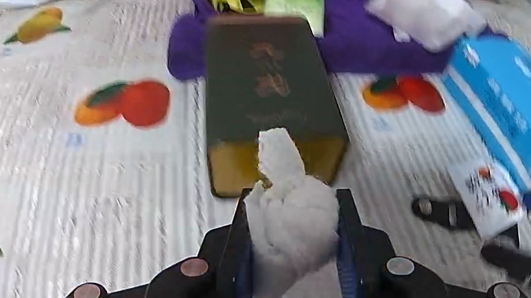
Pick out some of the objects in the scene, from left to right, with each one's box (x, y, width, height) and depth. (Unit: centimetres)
1. brown book: [205, 15, 144, 182]; 21.5 cm
2. small white card: [449, 160, 77, 80]; 23.8 cm

